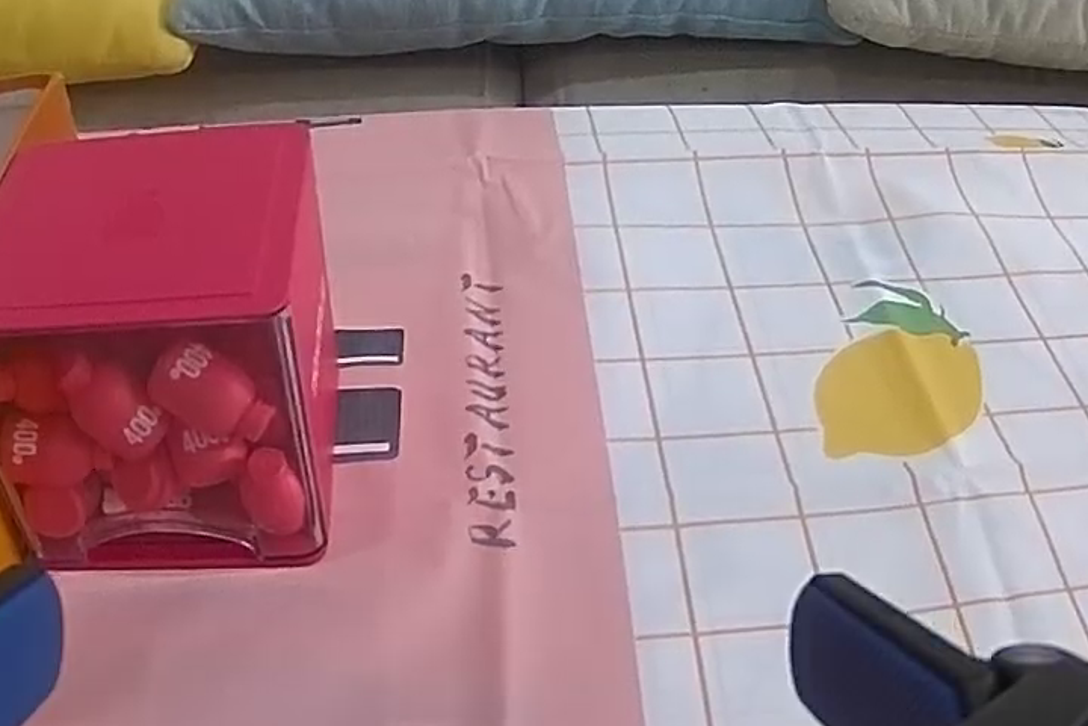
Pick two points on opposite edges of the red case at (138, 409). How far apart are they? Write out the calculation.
True size ≈ 16.0 cm
Edge pixels: (116, 135), (151, 566)
Size in pixels = √((151 − 116)² + (566 − 135)²) = 432 px
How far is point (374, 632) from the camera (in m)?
0.376
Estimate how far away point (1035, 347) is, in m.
0.468
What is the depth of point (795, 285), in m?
0.510
